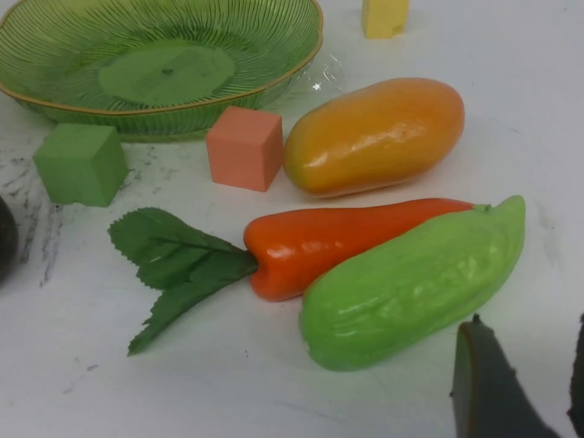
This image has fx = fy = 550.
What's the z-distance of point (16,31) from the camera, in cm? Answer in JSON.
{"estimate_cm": 44}

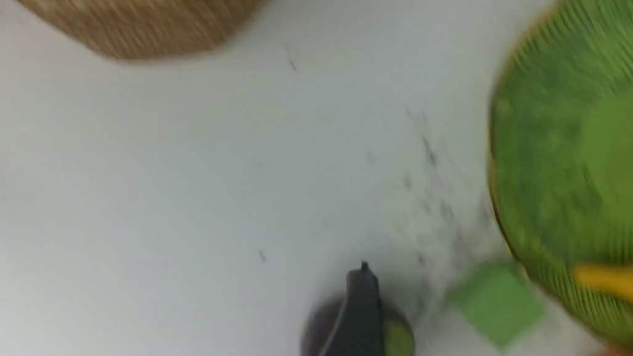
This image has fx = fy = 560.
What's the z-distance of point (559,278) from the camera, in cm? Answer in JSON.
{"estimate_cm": 32}

